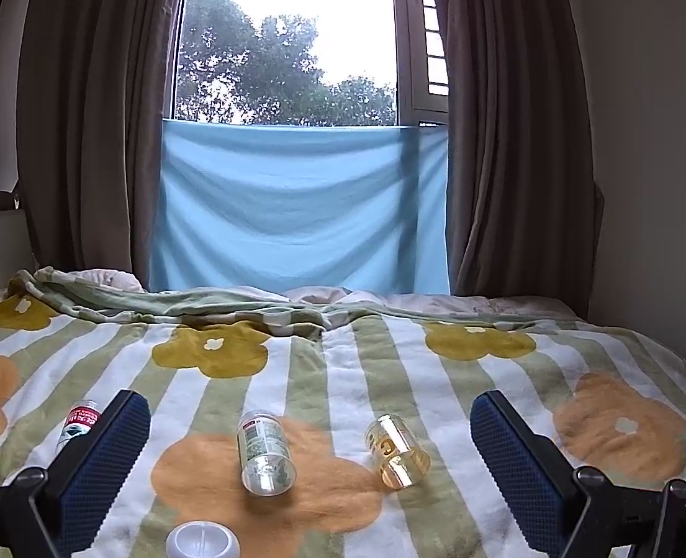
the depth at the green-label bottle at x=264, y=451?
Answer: Looks like 38.0 centimetres.
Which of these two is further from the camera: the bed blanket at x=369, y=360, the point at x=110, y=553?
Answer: That would be the bed blanket at x=369, y=360.
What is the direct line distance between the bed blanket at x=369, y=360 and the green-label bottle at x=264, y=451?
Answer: approx 36.0 centimetres
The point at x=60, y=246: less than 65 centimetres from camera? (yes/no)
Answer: no
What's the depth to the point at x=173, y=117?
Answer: 123.2 centimetres from the camera.
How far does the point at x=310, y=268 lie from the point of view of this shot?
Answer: The point at x=310, y=268 sits about 135.8 centimetres away.
